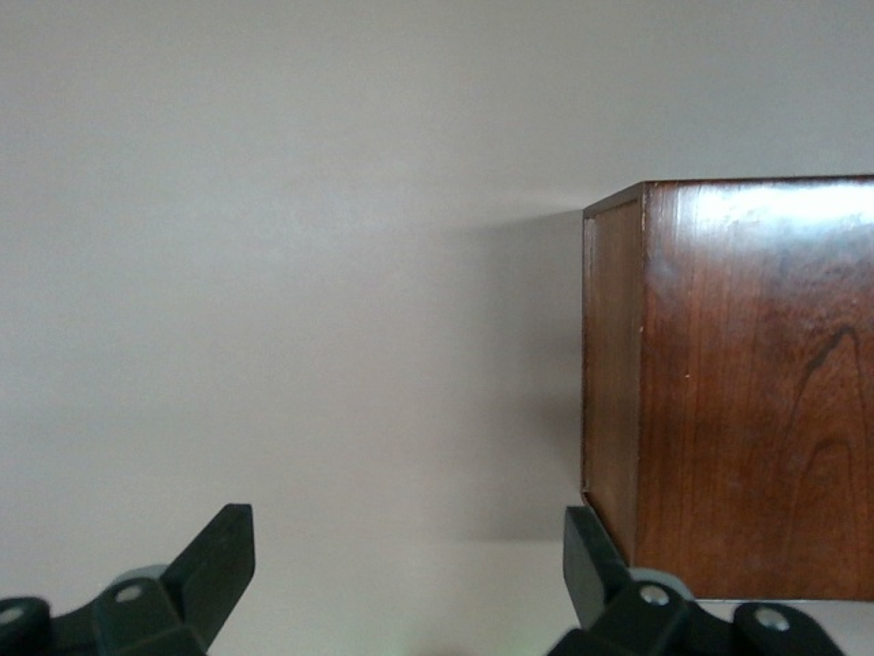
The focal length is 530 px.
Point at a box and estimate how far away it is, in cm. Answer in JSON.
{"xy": [738, 383], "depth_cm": 41.4}
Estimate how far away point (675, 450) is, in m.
0.424
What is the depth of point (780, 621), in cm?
9.4
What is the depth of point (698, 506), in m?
0.429
